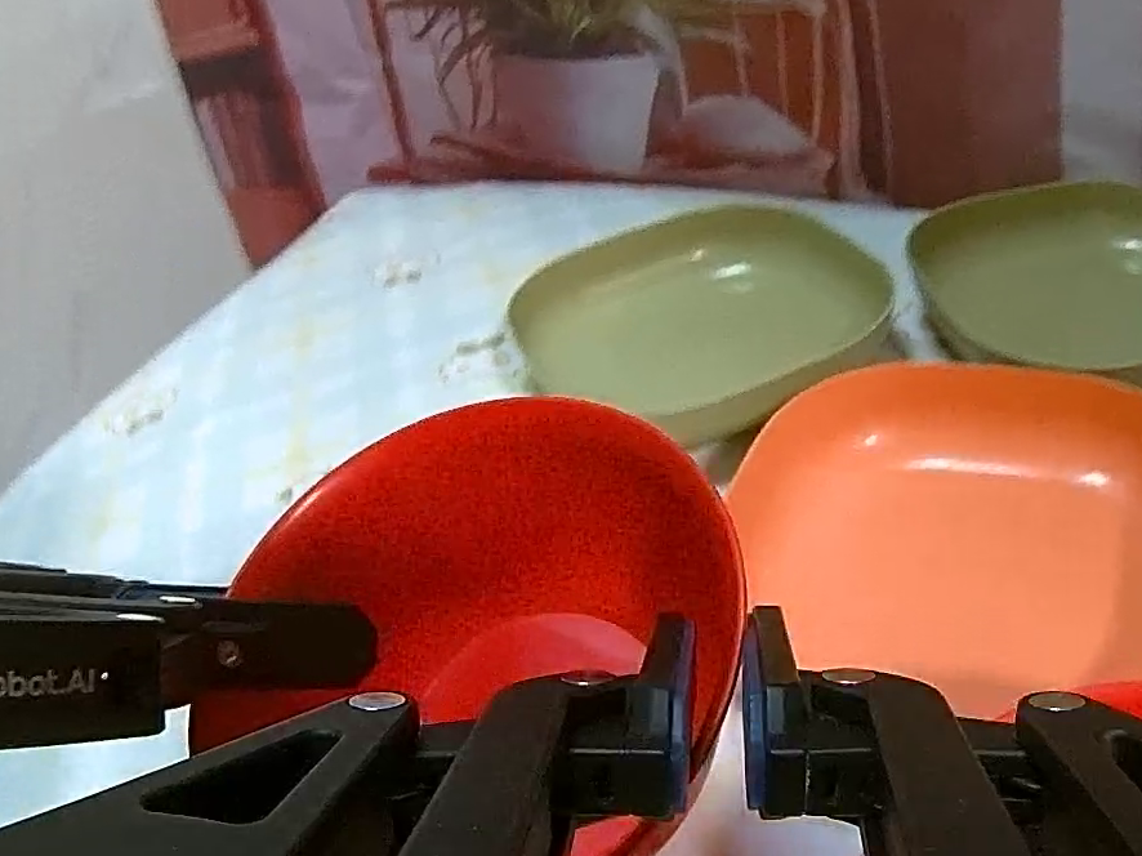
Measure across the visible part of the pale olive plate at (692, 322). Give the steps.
Actual size ≈ 14.8 cm
Edges: (534, 381), (881, 265)
Size in the image = √((881 - 534)² + (381 - 265)²) = 366 px
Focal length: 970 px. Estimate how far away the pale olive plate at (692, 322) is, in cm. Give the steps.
Depth = focal length · actual size / size in the image = 970 · 14.8 / 366 = 39.2 cm
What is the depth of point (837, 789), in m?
0.09
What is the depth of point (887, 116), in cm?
56.1
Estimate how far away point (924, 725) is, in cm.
8.8
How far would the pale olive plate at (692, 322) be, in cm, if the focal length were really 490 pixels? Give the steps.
Depth = focal length · actual size / size in the image = 490 · 14.8 / 366 = 19.8 cm
